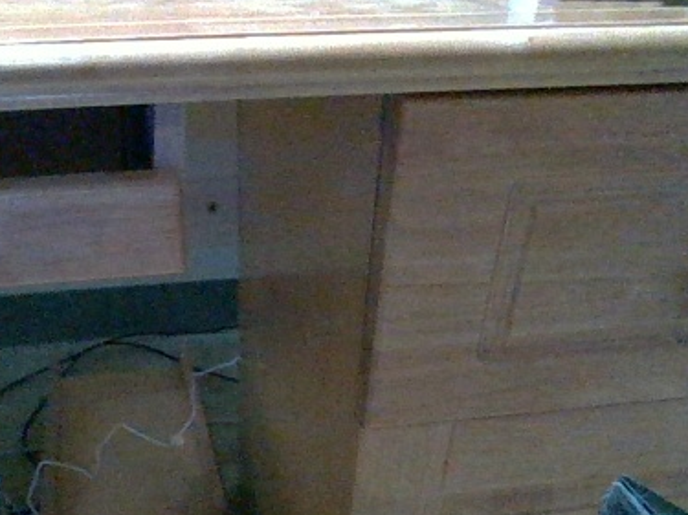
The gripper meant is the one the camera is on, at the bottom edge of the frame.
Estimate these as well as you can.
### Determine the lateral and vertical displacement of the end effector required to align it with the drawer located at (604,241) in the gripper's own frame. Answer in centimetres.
19.0 centimetres right; 8.0 centimetres down

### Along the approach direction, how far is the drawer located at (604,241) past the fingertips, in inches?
11.5 inches

